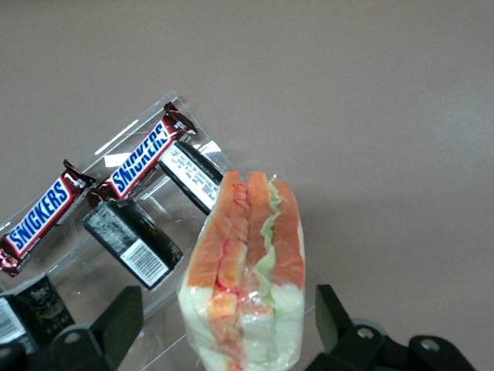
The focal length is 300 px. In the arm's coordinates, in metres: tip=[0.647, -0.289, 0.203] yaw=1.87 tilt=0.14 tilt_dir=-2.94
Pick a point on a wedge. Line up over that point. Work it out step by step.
Wedge: pixel (225, 304)
Going straight down, the gripper lands at: (231, 288)
Offset right in the image ≈ 0.000 m
Offset up in the image ≈ 0.006 m, after correcting for the viewing angle (in raw pixels, the point is below the landing spot)
Image right, in the arm's axes = (cos(yaw), sin(yaw)) = (cos(1.87), sin(1.87)) = (-0.295, 0.956)
Image up, in the arm's axes = (-sin(yaw), cos(yaw)) = (-0.956, -0.295)
Move = offset right * image right + offset up * image up = 0.000 * (-0.295, 0.956) + 0.006 * (-0.956, -0.295) = (-0.006, -0.002) m
New position = tip + move = (0.647, -0.289) + (-0.006, -0.002) = (0.641, -0.291) m
Distance to move = sqrt((-0.006)^2 + (-0.002)^2) = 0.006 m
Lined up before the move (within 0.02 m)? 0.006 < 0.02, so yes
